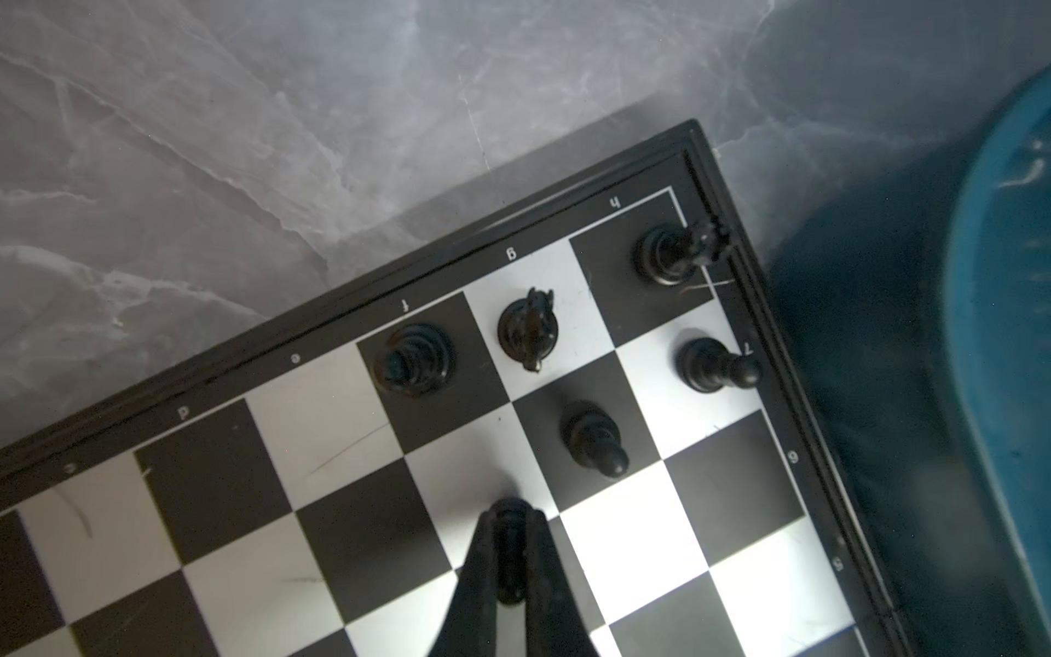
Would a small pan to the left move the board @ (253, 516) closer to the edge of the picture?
no
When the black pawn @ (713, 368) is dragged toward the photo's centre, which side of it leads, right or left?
left
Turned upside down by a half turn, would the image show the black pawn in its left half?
yes
